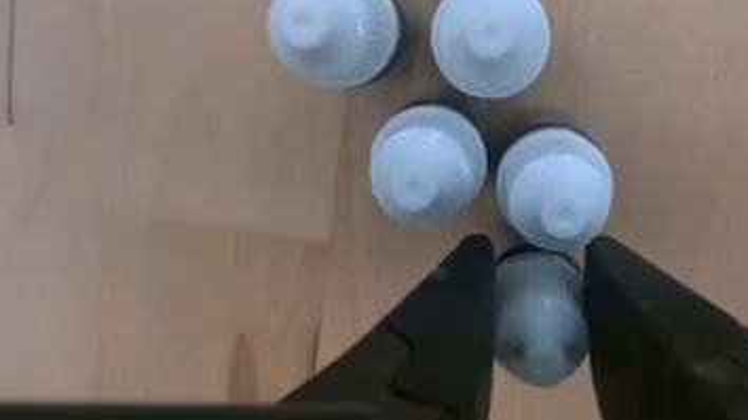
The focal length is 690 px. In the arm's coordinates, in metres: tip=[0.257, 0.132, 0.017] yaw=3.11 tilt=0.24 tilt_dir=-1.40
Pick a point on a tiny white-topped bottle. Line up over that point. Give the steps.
Tiny white-topped bottle: at (334, 22)
Spot straight below the gripper: (540, 292)
Gap right in the picture ≈ -0.028 m
Gap up in the picture ≈ 0.041 m
Picture right, in the arm's axes = (cos(yaw), sin(yaw)) = (cos(3.11), sin(3.11)) = (-1.000, 0.032)
Picture up, in the arm's axes = (-sin(yaw), cos(yaw)) = (-0.032, -1.000)
Move = gap right × picture right + gap up × picture up = -0.028 × (-1.000, 0.032) + 0.041 × (-0.032, -1.000) = (0.027, -0.042) m
Target = tip + move = (0.257, 0.132) + (0.027, -0.042) = (0.284, 0.090) m
Length of the move = √(0.027² + (-0.042)²) = 0.050 m
Lined up before the move (within 0.02 m)? 0.050 ≥ 0.02, so no
